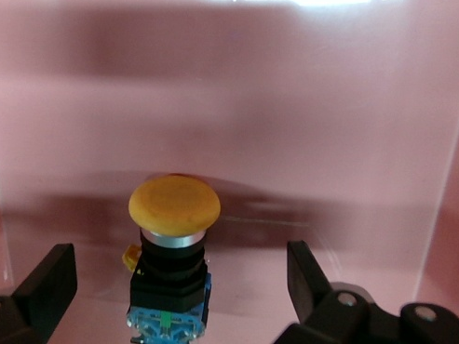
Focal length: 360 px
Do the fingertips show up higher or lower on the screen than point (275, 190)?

The fingertips are lower in the camera image.

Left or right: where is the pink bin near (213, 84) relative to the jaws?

That's right.

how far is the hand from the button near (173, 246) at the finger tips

Roughly 0.012 meters.

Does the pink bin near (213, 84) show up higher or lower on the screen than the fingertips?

The pink bin near (213, 84) is higher in the image.

